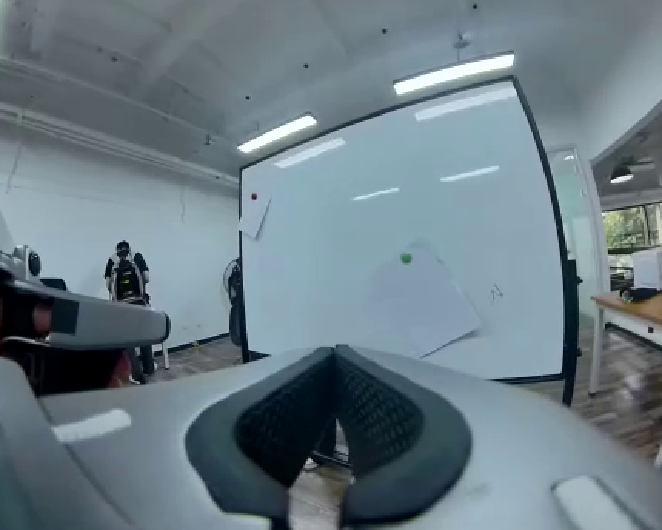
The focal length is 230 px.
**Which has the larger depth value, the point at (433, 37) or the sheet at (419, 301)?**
The point at (433, 37)

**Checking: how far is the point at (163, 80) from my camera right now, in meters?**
Around 2.07m

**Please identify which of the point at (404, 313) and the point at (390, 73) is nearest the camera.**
The point at (404, 313)

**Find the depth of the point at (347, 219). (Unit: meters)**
Around 0.76m

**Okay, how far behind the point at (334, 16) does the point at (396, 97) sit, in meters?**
Around 1.25m

